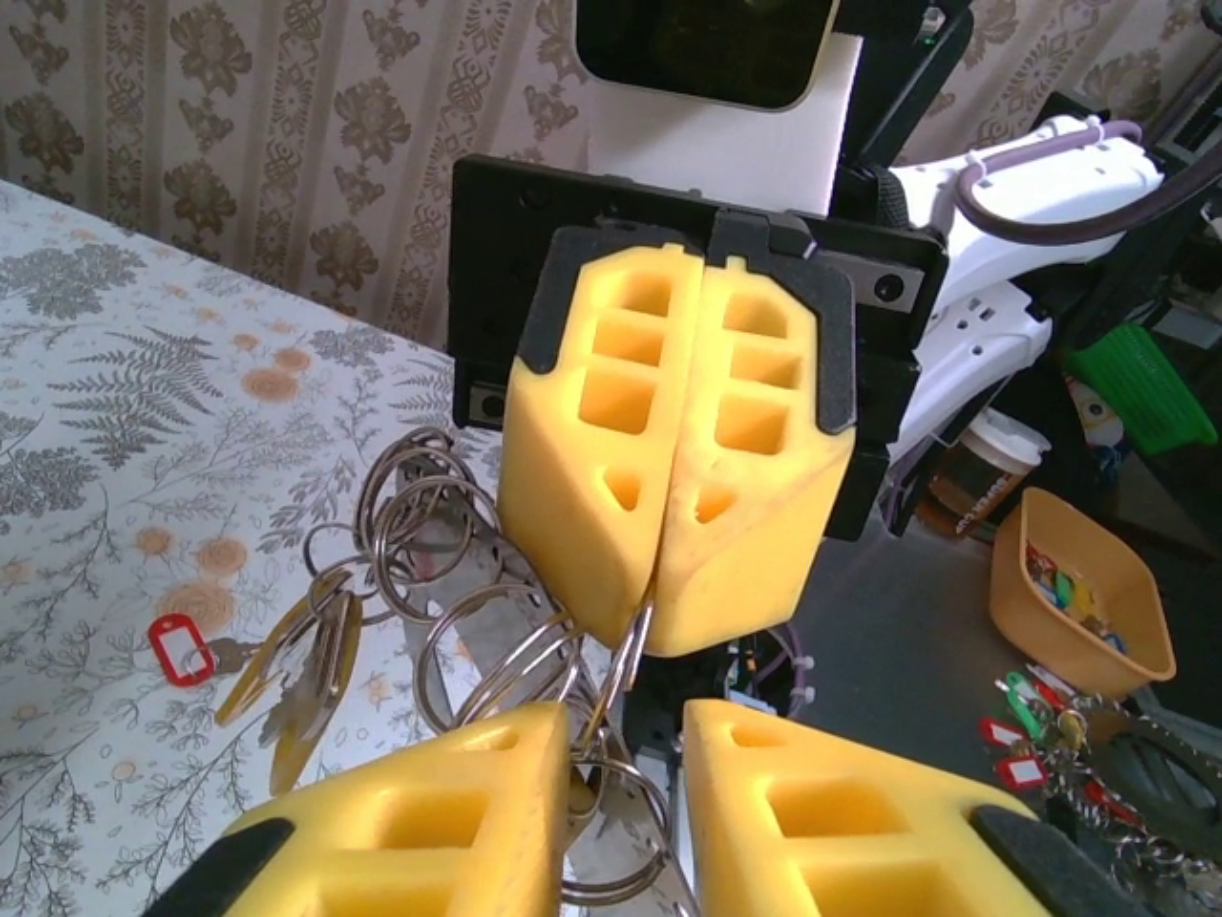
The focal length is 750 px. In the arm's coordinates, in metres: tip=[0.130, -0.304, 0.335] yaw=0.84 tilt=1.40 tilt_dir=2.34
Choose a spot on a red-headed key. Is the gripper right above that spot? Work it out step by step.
Red-headed key: pixel (186, 646)
Going straight down, the gripper lands: below the image
Offset right in the image ≈ -0.135 m
Offset up in the image ≈ 0.208 m
Image right, in the arm's axes = (cos(yaw), sin(yaw)) = (cos(0.84), sin(0.84)) = (0.667, 0.745)
Image up, in the arm's axes = (-sin(yaw), cos(yaw)) = (-0.745, 0.667)
Move = offset right * image right + offset up * image up = -0.135 * (0.667, 0.745) + 0.208 * (-0.745, 0.667) = (-0.245, 0.038) m
Target = tip + move = (0.130, -0.304) + (-0.245, 0.038) = (-0.115, -0.266) m
Distance to move = sqrt((-0.245)^2 + 0.038^2) = 0.248 m
Lined up (within 0.02 m)? 0.248 >= 0.02, so no
